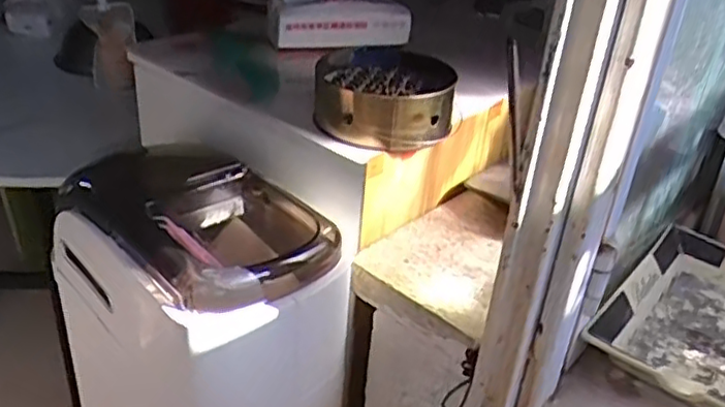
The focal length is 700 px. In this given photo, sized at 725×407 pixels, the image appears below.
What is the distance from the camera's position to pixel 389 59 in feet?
2.461

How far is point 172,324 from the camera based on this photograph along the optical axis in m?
0.553

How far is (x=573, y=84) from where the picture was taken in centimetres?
41.4

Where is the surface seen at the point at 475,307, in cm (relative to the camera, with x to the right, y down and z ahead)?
(10.4, 9.6, 64.3)

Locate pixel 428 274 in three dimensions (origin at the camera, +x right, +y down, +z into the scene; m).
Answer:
(0.064, 0.069, 0.684)

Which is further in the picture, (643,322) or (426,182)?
(426,182)

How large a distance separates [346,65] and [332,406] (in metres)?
0.359

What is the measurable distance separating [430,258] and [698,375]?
0.855 ft

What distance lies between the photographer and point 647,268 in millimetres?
638

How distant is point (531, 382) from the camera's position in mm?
532

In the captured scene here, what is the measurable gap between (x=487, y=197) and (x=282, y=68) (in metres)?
0.307

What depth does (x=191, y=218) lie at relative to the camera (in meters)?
0.809

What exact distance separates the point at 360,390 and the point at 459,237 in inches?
7.56

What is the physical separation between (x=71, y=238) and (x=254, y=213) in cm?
18.6

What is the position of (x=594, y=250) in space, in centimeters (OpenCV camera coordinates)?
(15.8, 3.2, 47.7)

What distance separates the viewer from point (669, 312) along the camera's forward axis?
2.096 feet

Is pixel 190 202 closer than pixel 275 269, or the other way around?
pixel 275 269

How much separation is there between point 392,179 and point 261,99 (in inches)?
9.64

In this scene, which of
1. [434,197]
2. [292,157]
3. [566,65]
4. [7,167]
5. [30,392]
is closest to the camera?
[566,65]

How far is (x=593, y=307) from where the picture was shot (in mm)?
514

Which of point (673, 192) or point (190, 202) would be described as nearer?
point (673, 192)

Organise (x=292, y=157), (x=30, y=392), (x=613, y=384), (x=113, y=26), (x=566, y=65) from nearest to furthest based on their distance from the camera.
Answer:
1. (x=566, y=65)
2. (x=613, y=384)
3. (x=292, y=157)
4. (x=113, y=26)
5. (x=30, y=392)

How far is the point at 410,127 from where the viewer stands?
0.664 meters
